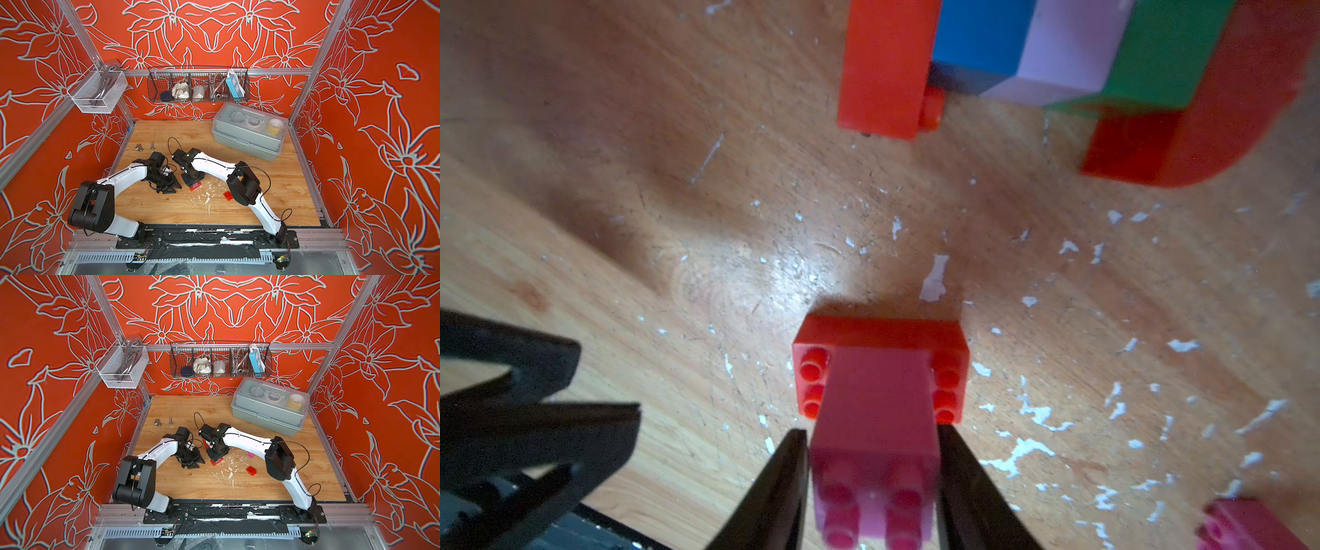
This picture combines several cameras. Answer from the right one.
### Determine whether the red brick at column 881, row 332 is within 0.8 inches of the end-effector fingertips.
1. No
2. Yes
1.

